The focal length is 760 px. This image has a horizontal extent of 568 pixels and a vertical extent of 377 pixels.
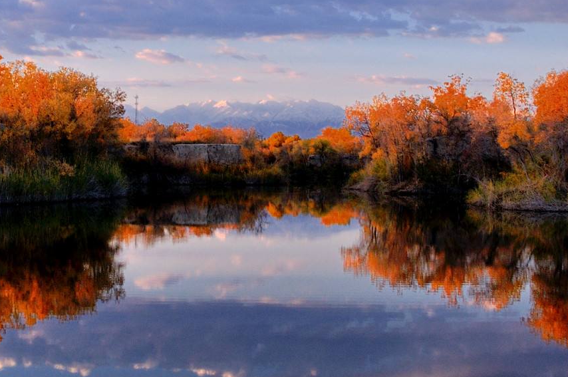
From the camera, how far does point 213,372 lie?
6.34 m

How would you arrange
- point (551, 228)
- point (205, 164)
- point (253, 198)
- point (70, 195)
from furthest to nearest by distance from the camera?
point (205, 164) → point (253, 198) → point (70, 195) → point (551, 228)

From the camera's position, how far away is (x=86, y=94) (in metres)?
32.7

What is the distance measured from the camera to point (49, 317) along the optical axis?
8.18 metres

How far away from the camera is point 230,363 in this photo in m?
6.64

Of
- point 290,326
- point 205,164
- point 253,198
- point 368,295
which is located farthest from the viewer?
point 205,164

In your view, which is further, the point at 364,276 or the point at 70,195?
the point at 70,195

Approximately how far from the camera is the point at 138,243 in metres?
15.7

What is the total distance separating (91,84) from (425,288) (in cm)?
2591

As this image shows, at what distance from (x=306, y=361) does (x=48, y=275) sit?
5400 millimetres

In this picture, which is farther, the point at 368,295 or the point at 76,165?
the point at 76,165

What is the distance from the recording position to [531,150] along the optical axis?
28.2 meters

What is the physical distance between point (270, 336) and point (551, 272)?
19.8ft

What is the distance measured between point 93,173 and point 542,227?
57.1 feet

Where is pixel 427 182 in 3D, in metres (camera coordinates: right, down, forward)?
(6.29, -0.25, 34.79)

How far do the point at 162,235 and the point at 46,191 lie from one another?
33.6ft

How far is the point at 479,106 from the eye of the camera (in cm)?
3476

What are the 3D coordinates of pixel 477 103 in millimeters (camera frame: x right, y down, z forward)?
(8401, -3730, 34758)

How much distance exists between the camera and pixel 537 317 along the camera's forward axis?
8916 millimetres

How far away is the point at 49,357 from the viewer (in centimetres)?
657

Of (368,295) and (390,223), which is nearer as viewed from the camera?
(368,295)

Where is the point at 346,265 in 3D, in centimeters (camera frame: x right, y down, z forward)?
(102, 132, 1312)

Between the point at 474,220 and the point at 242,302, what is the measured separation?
13832mm
